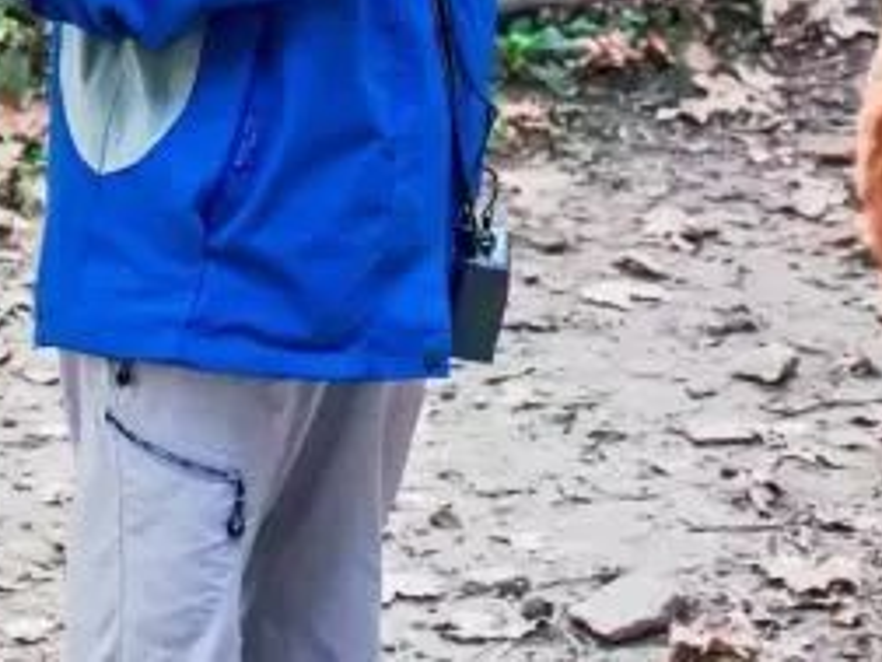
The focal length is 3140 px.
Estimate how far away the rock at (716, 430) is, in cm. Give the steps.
Edges: (681, 430), (760, 430)
True size ≈ 16.2 cm
Apparent size = 760 - 681 = 79 px
Depth = focal length × true size / apparent size = 3140 × 16.2 / 79 = 643.9 cm
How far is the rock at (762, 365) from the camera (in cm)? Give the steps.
Edges: (734, 365), (800, 365)
True size ≈ 14.1 cm
Apparent size = 800 - 734 = 66 px
Depth = focal length × true size / apparent size = 3140 × 14.1 / 66 = 670.8 cm
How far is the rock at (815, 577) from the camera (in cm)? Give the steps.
Edges: (757, 567), (860, 573)
True size ≈ 18.9 cm
Apparent size = √((860 - 757)² + (573 - 567)²) = 103 px
Depth = focal length × true size / apparent size = 3140 × 18.9 / 103 = 576.2 cm
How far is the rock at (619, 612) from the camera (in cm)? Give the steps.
Edges: (575, 630), (676, 580)
True size ≈ 19.8 cm
Apparent size = √((676 - 575)² + (630 - 580)²) = 113 px
Depth = focal length × true size / apparent size = 3140 × 19.8 / 113 = 550.2 cm
